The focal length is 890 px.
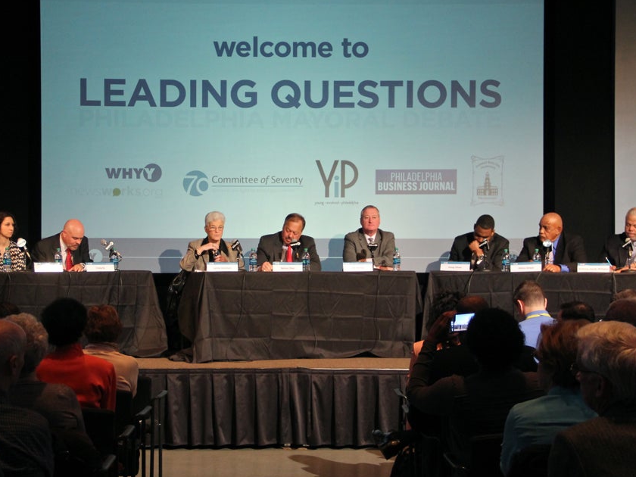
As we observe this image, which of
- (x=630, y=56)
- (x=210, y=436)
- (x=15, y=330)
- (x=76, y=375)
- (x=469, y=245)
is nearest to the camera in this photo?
(x=15, y=330)

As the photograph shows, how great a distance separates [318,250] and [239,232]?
68 centimetres

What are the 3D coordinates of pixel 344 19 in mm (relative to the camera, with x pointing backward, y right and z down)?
(-7450, 217, -1829)

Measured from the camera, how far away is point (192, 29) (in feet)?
24.3

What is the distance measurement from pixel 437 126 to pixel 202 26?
7.00ft

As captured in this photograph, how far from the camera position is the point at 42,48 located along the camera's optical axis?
731cm

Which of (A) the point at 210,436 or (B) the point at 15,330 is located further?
(A) the point at 210,436

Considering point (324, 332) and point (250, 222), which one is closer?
point (324, 332)

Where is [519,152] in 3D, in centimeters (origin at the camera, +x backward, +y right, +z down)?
(-763, 171, -73)

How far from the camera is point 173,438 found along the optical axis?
5178mm

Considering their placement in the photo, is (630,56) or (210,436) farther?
(630,56)

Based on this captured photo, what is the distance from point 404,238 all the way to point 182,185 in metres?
1.92

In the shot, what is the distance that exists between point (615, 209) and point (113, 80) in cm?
442

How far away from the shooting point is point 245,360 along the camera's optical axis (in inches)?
217

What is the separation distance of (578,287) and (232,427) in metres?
2.36

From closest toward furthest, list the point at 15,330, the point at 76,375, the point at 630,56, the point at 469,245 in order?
the point at 15,330, the point at 76,375, the point at 469,245, the point at 630,56

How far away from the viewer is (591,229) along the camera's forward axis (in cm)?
776

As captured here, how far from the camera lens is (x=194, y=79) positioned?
739 cm

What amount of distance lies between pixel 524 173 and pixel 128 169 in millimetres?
3346

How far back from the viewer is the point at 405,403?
3.62 m

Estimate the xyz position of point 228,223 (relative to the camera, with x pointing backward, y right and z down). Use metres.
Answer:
(-7.42, -0.75, -0.12)

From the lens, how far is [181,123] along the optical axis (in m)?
7.41

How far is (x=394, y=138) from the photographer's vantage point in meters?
7.53
